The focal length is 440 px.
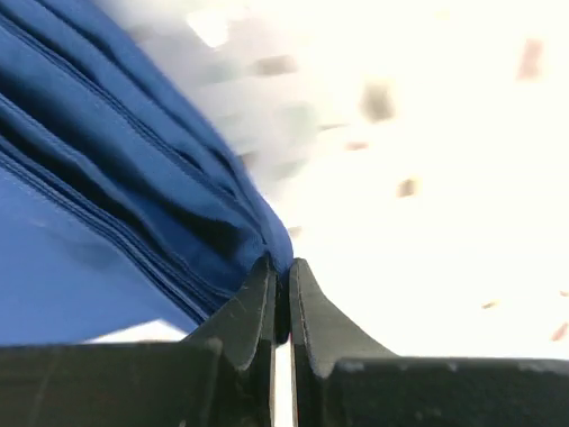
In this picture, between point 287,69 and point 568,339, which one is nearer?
point 287,69

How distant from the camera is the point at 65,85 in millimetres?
167

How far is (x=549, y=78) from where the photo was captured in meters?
0.211

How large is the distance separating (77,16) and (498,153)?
0.655 ft

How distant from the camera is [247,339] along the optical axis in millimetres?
79

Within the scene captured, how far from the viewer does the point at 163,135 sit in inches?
6.89

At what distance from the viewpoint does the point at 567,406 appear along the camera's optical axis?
1.21 inches

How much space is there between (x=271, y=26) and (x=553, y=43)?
133 mm

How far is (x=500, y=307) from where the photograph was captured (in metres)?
0.259

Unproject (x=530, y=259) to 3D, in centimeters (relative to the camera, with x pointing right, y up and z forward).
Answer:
(14.0, -2.6, 24.9)

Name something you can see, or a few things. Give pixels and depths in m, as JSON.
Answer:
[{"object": "pleated cloth", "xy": [89, 164], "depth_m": 0.178}]

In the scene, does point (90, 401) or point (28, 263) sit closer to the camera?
point (90, 401)

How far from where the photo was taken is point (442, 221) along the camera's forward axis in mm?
235

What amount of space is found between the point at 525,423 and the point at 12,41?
0.192 m

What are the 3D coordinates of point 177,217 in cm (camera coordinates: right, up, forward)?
(-4.5, -0.2, 18.5)

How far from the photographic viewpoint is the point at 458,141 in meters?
0.218

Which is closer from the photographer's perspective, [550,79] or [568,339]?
[550,79]

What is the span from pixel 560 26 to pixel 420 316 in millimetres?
164
